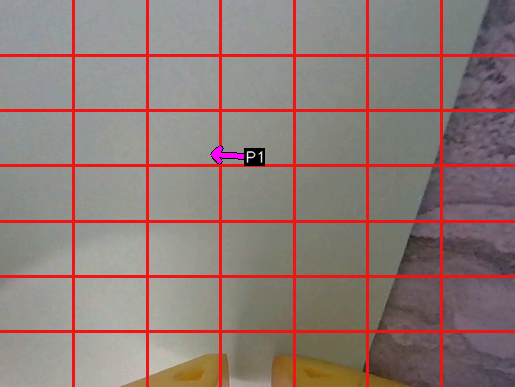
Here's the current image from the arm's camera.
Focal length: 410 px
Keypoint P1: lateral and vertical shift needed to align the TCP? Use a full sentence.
The sideways and vertical offset from the gripper's axis to keypoint P1 is 0.4 in left and 2.0 in up.
